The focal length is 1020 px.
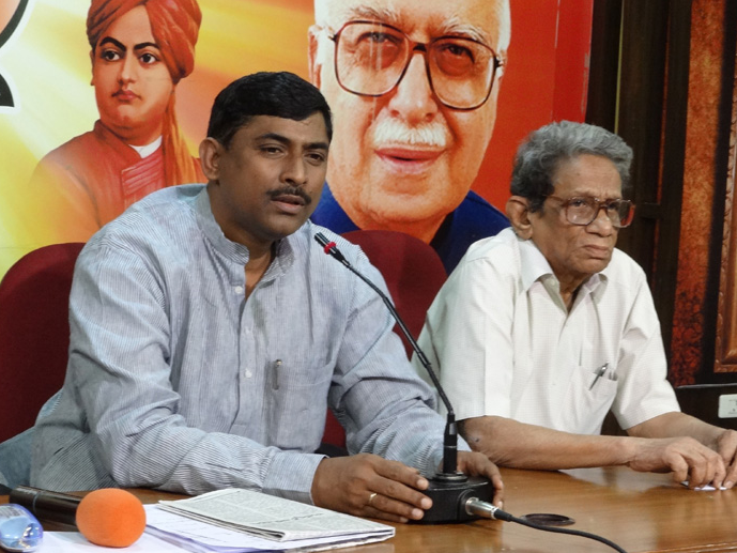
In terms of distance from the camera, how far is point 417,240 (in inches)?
108

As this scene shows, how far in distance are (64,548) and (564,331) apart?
148 centimetres

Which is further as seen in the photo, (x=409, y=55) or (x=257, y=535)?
(x=409, y=55)

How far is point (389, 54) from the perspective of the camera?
9.84 feet

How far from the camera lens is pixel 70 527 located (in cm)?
132

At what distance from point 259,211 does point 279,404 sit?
1.27 feet

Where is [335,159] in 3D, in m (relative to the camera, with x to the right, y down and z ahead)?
(-0.10, -0.34, 2.98)

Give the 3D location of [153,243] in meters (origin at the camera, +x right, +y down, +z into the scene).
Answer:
(-0.40, -0.06, 1.92)

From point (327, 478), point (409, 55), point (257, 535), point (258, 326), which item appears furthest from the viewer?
point (409, 55)

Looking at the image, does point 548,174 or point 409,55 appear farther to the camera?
point 409,55

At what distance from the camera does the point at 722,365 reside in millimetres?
3691

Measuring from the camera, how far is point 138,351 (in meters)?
1.73

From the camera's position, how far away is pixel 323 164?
2056 mm

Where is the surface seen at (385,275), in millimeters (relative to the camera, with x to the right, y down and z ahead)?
(45, -3, 2664)

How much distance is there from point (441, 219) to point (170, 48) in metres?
0.98

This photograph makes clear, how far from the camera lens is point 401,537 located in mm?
1383

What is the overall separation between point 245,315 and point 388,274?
74 centimetres

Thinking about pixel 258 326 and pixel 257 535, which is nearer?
pixel 257 535

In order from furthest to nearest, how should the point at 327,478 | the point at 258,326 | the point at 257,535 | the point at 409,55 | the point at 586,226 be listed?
the point at 409,55 > the point at 586,226 > the point at 258,326 > the point at 327,478 > the point at 257,535

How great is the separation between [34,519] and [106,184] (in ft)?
4.84

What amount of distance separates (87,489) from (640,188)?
2223 mm

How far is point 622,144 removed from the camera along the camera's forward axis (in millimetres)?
2466

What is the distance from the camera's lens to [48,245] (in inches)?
92.8
